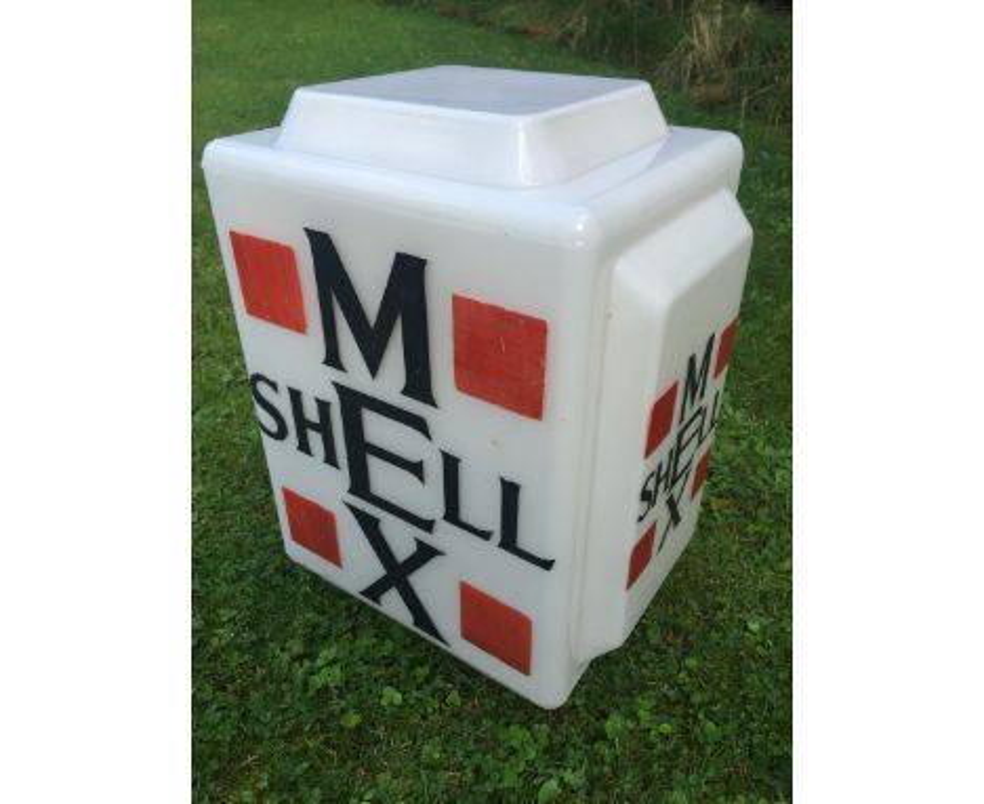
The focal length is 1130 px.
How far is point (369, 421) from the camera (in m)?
0.867
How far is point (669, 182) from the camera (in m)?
0.762
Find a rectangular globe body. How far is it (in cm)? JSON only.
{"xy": [488, 346], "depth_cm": 75.3}
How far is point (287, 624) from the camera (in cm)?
104.0
